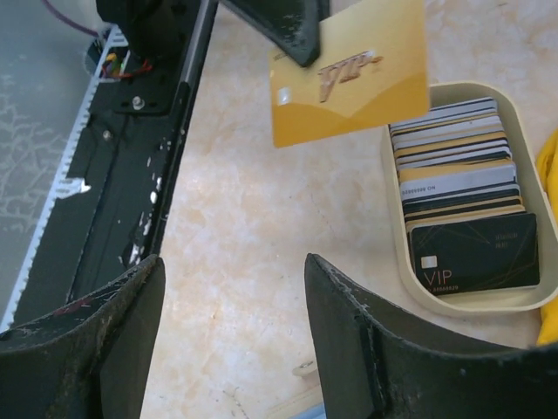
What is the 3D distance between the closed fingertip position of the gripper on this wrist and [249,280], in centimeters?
18.8

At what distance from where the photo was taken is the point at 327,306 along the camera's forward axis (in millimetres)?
116

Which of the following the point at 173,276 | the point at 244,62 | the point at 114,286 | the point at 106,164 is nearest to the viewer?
the point at 114,286

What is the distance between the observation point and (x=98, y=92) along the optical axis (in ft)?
1.418

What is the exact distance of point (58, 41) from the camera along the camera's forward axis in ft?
1.579

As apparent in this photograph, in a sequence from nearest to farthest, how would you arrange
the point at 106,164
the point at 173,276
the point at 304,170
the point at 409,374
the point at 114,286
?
the point at 409,374 → the point at 114,286 → the point at 173,276 → the point at 304,170 → the point at 106,164

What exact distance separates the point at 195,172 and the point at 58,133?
0.182 meters

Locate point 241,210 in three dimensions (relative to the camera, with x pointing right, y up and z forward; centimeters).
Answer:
(-3.6, -0.1, 35.8)

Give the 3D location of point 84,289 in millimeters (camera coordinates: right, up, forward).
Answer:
(-186, -76, 343)

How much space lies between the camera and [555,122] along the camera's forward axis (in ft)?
1.157

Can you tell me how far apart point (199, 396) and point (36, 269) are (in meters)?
0.207

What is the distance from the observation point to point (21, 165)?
16.00 inches

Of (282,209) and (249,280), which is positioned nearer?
(249,280)

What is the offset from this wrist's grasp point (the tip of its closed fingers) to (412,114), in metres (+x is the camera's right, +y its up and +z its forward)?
(0.069, 0.058, 0.003)

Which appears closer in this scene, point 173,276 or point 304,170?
point 173,276

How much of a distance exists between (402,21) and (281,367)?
253mm

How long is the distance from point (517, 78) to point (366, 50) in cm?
29.0

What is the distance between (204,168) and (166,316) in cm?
15.0

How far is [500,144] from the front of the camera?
1.018 feet

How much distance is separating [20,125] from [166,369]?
346 millimetres

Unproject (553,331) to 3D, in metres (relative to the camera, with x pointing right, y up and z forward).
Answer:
(0.184, -0.082, 0.269)

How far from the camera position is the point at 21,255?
361 millimetres

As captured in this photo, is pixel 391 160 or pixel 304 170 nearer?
pixel 391 160

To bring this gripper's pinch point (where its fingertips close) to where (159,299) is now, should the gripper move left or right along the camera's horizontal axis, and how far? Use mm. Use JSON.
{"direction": "left", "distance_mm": 26}

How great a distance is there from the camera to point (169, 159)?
391mm

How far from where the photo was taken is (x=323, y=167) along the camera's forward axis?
0.365 meters

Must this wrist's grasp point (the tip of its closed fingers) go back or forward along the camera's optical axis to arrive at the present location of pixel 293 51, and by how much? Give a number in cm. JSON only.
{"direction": "forward", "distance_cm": 3.4}
